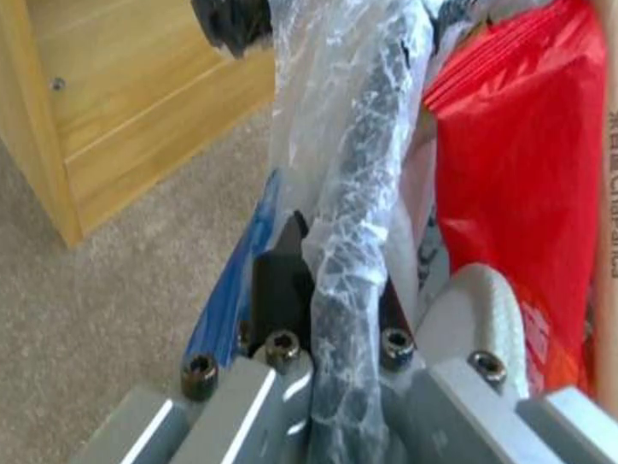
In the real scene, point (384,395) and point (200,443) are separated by 0.044 m, point to point.
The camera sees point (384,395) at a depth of 0.097 m.
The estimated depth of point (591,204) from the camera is 0.159 m.
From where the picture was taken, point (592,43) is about 0.146 m away.
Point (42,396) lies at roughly 0.340 m from the camera.
